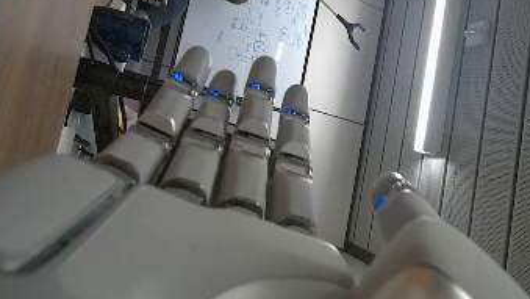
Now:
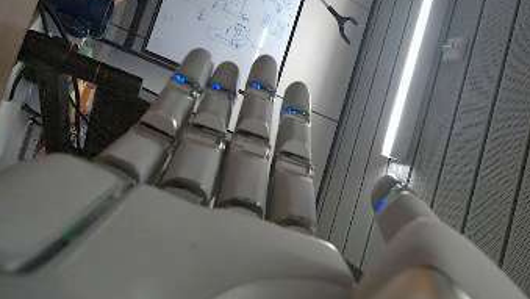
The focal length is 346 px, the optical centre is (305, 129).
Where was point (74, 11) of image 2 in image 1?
[115, 38]
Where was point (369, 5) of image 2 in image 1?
[382, 5]
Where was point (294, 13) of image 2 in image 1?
[310, 22]
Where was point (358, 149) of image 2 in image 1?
[388, 148]
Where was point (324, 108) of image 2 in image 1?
[346, 113]
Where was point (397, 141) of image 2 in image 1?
[429, 136]
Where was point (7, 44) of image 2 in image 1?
[65, 73]
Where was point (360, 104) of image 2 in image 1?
[384, 103]
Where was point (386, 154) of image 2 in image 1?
[419, 149]
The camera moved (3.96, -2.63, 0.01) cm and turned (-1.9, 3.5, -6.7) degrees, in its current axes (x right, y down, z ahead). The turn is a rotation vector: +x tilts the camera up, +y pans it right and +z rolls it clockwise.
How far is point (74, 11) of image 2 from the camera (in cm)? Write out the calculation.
Match in image 1: (115, 38)
Lens distortion: small, but non-square pixels can throw off triangulation
Estimated depth ≈ 60.6 cm
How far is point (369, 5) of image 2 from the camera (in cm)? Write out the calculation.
Match in image 1: (382, 5)
Lens distortion: small, but non-square pixels can throw off triangulation
Estimated depth ≈ 268.6 cm
